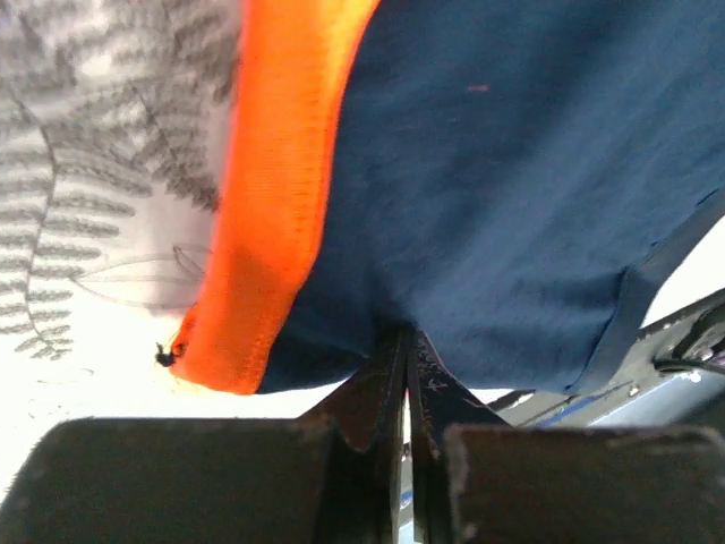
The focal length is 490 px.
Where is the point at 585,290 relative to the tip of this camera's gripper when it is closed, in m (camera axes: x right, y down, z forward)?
(0.074, -0.013, 0.033)

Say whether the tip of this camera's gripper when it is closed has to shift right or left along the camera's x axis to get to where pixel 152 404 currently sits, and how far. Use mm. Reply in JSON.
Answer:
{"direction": "left", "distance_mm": 65}

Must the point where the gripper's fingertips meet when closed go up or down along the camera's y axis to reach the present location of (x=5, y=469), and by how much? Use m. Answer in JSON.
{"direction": "down", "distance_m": 0.025}

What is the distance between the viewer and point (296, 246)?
0.09 metres

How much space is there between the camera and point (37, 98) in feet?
0.23

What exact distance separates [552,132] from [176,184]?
8.0cm

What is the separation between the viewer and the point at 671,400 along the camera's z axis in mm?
454

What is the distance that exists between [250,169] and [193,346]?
0.143 ft

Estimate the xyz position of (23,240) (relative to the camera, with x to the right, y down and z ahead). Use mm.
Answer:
(-53, -5, 82)

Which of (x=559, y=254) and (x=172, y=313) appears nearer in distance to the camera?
(x=172, y=313)

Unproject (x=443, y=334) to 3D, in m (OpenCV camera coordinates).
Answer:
(0.027, 0.021, 0.157)

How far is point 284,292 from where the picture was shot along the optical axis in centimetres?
10.1

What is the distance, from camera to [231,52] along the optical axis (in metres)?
0.07

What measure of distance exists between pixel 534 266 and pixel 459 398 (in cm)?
8.0

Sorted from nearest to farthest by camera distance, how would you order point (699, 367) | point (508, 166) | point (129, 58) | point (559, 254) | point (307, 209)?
point (129, 58) → point (307, 209) → point (508, 166) → point (559, 254) → point (699, 367)

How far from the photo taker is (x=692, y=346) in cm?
30.5

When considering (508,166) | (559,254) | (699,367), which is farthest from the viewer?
(699,367)

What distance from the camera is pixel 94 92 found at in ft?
0.23

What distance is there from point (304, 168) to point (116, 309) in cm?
4.8

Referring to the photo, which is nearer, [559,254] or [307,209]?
[307,209]

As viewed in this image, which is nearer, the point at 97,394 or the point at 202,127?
the point at 202,127

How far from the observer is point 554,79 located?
99 mm

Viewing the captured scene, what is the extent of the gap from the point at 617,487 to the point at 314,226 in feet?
0.23

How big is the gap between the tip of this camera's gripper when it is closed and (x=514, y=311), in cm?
4.7

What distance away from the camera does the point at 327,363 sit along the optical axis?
134mm

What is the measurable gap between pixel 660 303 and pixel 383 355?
20.1 centimetres

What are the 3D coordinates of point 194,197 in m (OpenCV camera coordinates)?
(-0.029, -0.013, 0.089)
